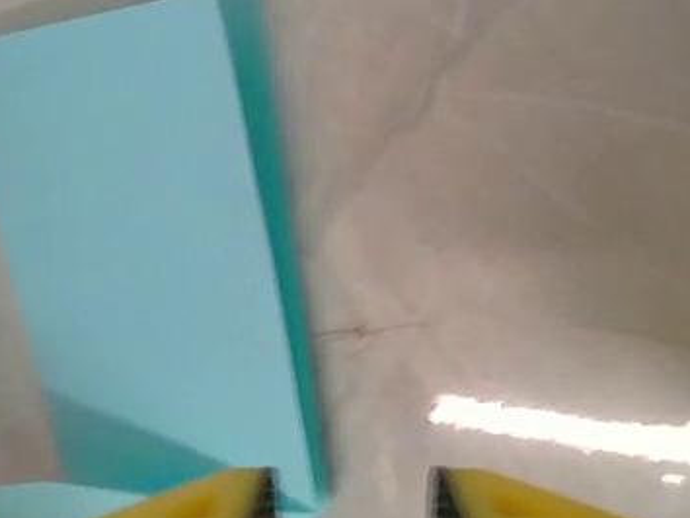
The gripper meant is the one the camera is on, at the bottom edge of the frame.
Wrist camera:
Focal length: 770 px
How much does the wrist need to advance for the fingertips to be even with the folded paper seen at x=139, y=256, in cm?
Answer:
7.6
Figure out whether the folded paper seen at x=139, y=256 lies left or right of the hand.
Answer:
left
